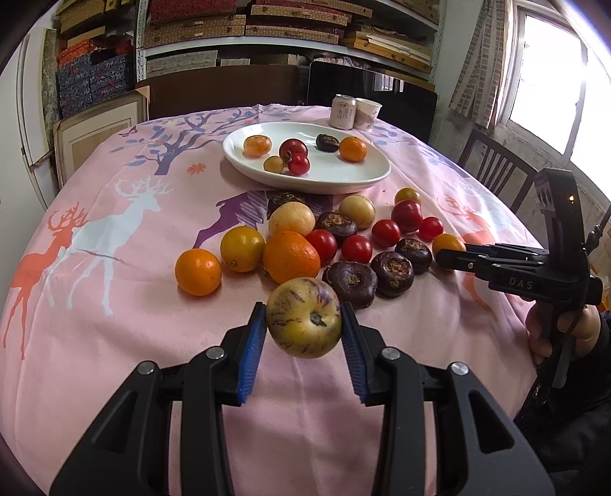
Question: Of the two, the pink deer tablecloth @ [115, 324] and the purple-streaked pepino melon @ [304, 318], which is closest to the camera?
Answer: purple-streaked pepino melon

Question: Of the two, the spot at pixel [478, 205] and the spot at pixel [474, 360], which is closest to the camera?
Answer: spot at pixel [474, 360]

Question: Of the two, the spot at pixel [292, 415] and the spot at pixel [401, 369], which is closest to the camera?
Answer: spot at pixel [401, 369]

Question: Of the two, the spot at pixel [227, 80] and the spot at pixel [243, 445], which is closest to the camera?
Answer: spot at pixel [243, 445]

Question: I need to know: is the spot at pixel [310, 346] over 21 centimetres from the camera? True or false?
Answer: False

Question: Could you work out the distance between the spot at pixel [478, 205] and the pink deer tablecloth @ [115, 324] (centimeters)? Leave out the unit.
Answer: 55.6

